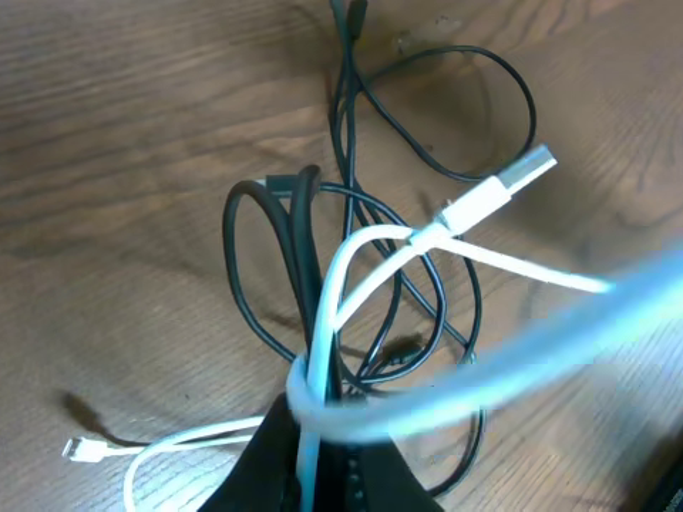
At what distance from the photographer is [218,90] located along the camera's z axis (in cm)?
30.6

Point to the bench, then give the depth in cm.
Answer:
(34, 142), 25.2 cm

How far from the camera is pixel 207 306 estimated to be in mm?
274

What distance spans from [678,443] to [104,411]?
474 mm

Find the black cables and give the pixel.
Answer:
[290, 266]

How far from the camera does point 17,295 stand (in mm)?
235

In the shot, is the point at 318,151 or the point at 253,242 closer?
the point at 253,242

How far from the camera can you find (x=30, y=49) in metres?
0.261

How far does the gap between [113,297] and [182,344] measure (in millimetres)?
47

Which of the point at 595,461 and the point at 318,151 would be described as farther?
the point at 595,461

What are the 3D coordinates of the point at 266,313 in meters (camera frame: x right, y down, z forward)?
(-0.047, 0.036, 0.289)

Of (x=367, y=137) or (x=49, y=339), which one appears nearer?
(x=49, y=339)

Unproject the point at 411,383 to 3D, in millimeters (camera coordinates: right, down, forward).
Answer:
(48, 88, 323)

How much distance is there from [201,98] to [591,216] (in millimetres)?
357

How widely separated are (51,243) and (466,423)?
292 mm

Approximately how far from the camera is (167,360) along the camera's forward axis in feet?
0.851

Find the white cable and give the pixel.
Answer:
[463, 214]

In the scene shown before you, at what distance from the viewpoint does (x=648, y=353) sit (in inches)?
16.96

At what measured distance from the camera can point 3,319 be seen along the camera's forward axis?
9.05 inches

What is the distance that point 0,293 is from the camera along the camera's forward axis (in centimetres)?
23.1
